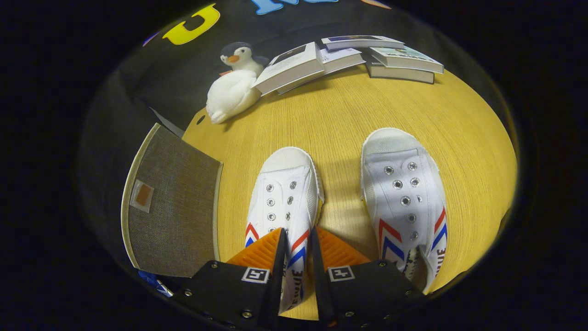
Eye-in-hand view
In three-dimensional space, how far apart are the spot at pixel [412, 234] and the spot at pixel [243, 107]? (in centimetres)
Around 41.0 centimetres, point to point.
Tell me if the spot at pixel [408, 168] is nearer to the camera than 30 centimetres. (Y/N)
Y.
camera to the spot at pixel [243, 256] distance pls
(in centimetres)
Roughly 8.2 centimetres.
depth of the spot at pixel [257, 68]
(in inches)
13.4 inches.
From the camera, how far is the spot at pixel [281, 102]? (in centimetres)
That's 31.3 centimetres.
